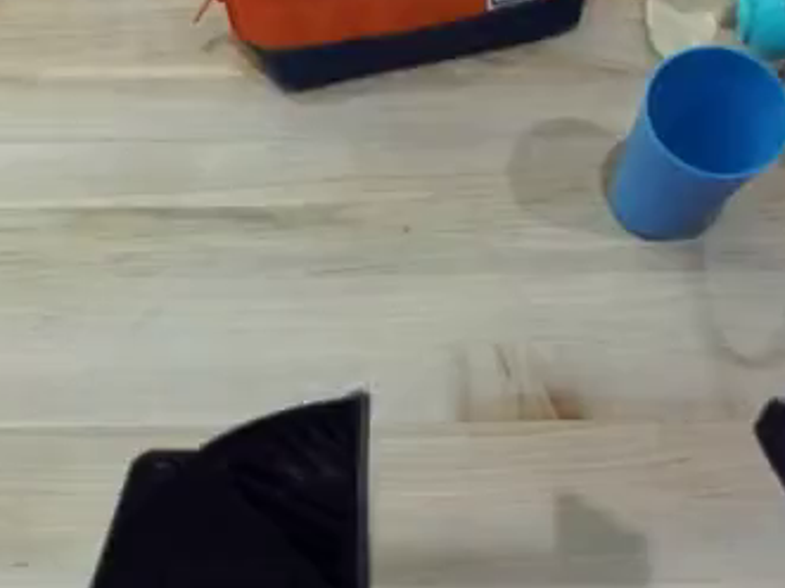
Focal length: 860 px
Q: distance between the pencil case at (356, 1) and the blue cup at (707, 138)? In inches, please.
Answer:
The distance is about 8.6 inches.
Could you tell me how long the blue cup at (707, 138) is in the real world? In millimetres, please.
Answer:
I'd guess 114 millimetres.
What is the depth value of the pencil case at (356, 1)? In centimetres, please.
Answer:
I'd estimate 50.5 centimetres.
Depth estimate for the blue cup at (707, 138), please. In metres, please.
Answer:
About 0.501 metres from the camera.
